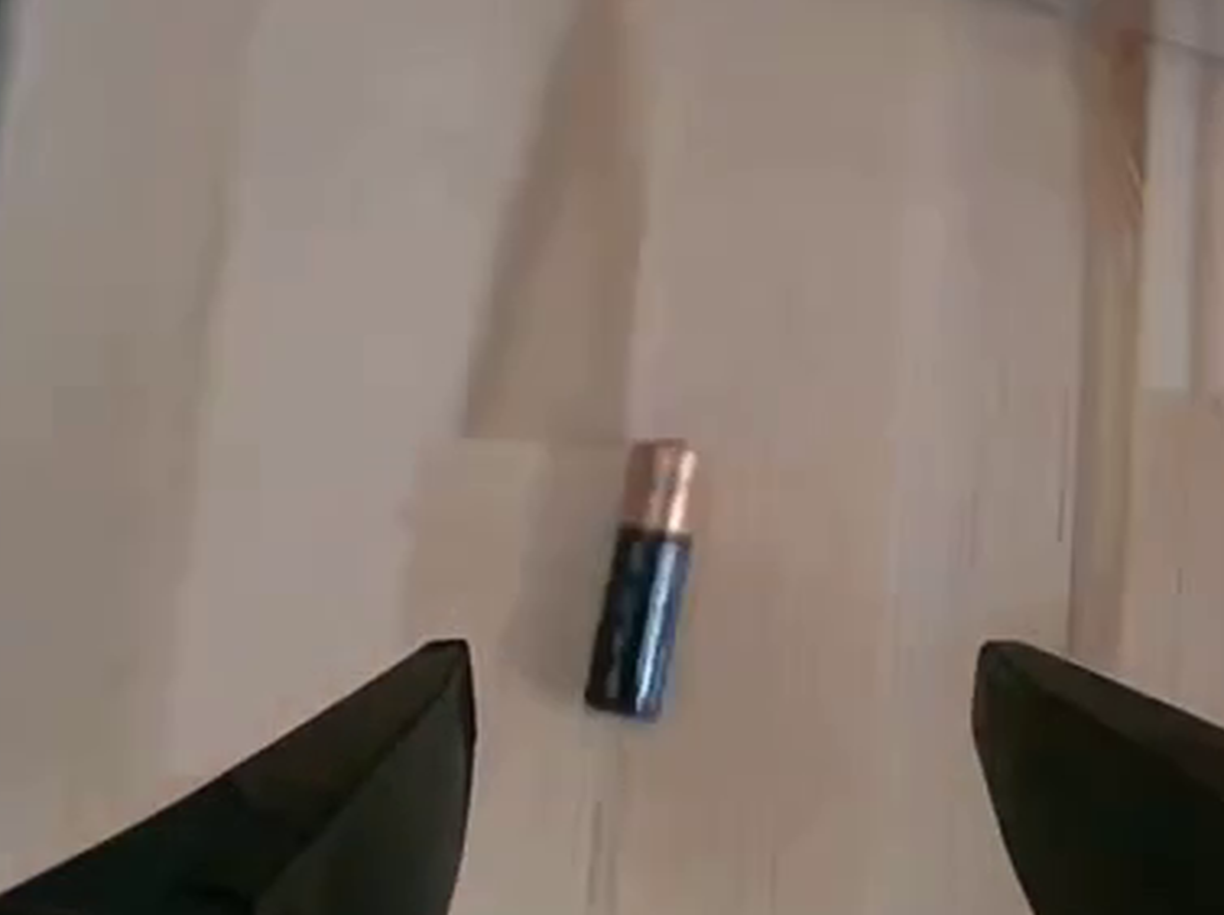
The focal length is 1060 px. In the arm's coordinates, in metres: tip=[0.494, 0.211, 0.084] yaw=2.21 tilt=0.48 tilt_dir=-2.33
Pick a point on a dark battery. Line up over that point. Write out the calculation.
Dark battery: at (657, 536)
Going straight down, the gripper lands at: (743, 658)
Offset right in the image ≈ -0.015 m
Offset up in the image ≈ 0.021 m
Image right, in the arm's axes = (cos(yaw), sin(yaw)) = (cos(2.21), sin(2.21)) = (-0.597, 0.803)
Image up, in the arm's axes = (-sin(yaw), cos(yaw)) = (-0.803, -0.597)
Move = offset right · image right + offset up · image up = -0.015 · (-0.597, 0.803) + 0.021 · (-0.803, -0.597) = (-0.008, -0.025) m
New position = tip + move = (0.494, 0.211) + (-0.008, -0.025) = (0.486, 0.186) m
Length of the move = √((-0.008)² + (-0.025)²) = 0.026 m
Lined up before the move (within 0.02 m)? 0.026 ≥ 0.02, so no
